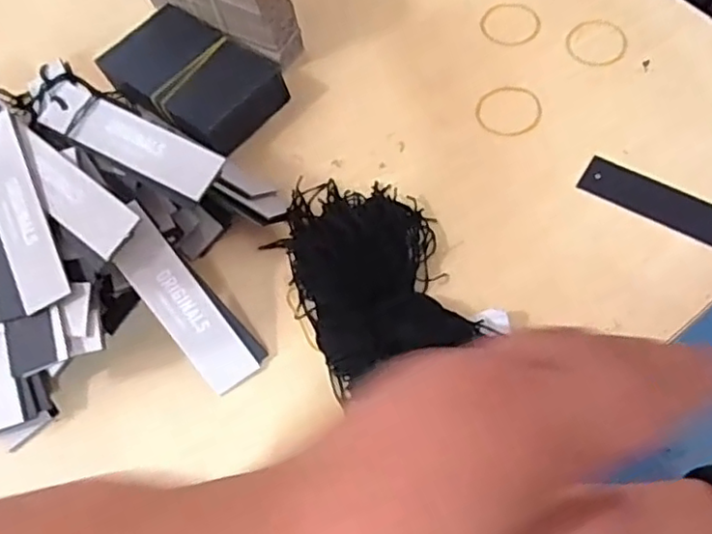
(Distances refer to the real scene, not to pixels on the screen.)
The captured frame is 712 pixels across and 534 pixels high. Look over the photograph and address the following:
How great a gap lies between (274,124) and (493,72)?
0.176 m

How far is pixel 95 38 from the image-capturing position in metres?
0.591

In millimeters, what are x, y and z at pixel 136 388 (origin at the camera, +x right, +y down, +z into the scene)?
(-140, 81, 431)

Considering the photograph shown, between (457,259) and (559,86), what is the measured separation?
6.79 inches

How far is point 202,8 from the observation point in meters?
0.525

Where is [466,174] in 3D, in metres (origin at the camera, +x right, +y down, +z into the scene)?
(0.083, -0.067, 0.458)

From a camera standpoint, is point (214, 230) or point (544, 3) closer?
point (214, 230)

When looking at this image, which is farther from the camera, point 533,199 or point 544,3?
point 544,3

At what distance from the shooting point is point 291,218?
45.2 cm

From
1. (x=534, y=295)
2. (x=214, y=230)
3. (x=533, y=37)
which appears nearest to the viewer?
(x=534, y=295)

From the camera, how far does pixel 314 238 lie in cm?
41.4

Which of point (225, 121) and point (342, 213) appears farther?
point (225, 121)

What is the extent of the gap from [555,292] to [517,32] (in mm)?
238

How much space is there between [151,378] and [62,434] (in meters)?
0.060

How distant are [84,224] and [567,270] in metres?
0.300

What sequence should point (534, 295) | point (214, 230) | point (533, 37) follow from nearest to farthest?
point (534, 295)
point (214, 230)
point (533, 37)

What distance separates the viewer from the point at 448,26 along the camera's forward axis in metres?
0.527

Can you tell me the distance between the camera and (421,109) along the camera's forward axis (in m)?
0.493

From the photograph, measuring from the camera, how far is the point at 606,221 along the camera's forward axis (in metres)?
0.416

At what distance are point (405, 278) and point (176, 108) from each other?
214 millimetres

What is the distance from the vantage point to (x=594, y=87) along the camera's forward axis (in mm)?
478

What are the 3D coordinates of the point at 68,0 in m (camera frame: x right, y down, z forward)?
(-0.248, -0.234, 0.613)

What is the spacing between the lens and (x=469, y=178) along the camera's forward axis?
45.6cm
